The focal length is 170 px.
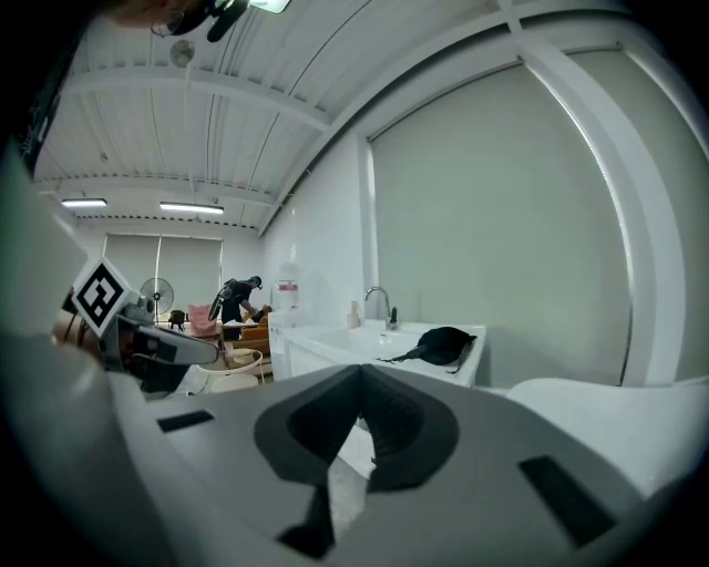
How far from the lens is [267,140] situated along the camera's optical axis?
5.374 feet

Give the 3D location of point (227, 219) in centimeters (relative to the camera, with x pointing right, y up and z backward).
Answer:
(-341.1, 157.6, -358.0)

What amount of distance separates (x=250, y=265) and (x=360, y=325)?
14.087 feet

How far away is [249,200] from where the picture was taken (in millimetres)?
2641

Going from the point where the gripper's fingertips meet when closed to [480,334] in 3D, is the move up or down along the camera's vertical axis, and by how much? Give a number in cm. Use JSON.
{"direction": "down", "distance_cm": 19.3}

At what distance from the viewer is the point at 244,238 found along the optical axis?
4102 mm

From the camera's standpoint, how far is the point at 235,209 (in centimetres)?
321.3

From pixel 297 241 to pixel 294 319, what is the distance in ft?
3.862

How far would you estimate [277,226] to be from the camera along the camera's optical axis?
324.1cm

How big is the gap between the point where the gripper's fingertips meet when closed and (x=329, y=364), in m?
0.635

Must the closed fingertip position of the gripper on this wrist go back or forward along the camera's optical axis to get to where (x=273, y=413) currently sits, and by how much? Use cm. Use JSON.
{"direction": "back", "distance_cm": 5.8}

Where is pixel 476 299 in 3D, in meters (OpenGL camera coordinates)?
(0.644, -0.106, -0.795)

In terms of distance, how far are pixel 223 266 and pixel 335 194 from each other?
3.962 meters

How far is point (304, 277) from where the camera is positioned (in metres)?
1.816

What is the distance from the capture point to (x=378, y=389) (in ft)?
0.273

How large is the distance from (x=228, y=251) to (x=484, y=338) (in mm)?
5255

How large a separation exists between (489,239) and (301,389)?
104.2cm

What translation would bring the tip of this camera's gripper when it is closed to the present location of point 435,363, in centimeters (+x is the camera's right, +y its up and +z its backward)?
(25.2, -21.2, -36.2)

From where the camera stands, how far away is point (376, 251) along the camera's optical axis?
134.1 centimetres

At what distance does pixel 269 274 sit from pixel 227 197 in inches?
71.30

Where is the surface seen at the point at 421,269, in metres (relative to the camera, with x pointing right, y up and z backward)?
(0.414, 0.068, -1.054)

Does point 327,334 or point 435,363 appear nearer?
point 435,363

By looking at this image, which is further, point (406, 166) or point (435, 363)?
point (406, 166)

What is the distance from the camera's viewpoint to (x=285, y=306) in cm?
161.0

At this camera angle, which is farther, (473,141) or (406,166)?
(406,166)

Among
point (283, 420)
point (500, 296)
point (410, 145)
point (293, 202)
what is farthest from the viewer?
point (293, 202)

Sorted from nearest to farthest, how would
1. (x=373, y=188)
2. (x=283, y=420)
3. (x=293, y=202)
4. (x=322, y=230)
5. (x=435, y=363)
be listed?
(x=283, y=420) < (x=435, y=363) < (x=373, y=188) < (x=322, y=230) < (x=293, y=202)
